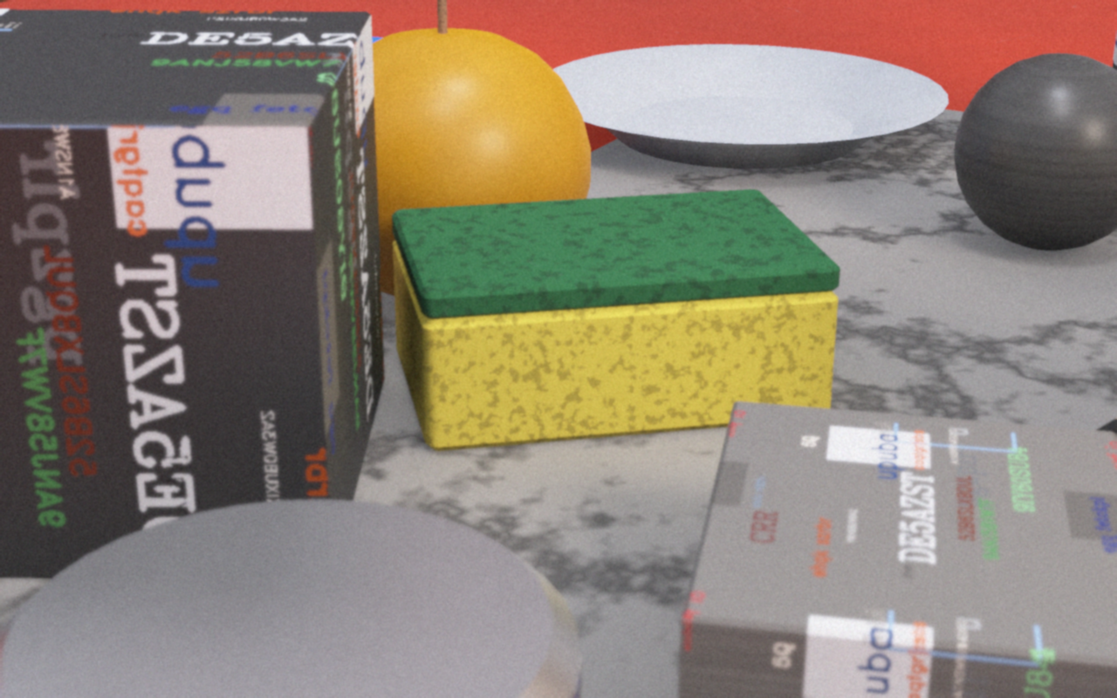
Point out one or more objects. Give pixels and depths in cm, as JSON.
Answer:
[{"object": "sponge", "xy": [607, 316], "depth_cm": 37.0}]

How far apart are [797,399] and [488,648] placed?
0.165m

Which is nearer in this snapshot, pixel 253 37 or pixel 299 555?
pixel 299 555

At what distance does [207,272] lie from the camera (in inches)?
11.81

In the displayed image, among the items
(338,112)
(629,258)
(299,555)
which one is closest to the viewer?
(299,555)

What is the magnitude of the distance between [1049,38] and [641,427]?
0.471 m

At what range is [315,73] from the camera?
32.2 centimetres

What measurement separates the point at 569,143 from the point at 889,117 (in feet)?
0.667

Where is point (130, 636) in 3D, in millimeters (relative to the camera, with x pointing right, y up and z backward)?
(-60, -40, -241)

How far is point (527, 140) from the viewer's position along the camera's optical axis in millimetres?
424

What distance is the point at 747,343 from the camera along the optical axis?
1.245ft

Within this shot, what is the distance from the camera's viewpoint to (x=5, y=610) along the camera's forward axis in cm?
31.4

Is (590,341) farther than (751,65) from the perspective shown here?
No

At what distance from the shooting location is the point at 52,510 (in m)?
0.318

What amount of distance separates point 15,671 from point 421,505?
0.129 m

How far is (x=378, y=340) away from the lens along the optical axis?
397 millimetres

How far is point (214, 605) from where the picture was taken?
0.816ft

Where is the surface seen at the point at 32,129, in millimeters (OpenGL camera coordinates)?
(-89, 37, -290)
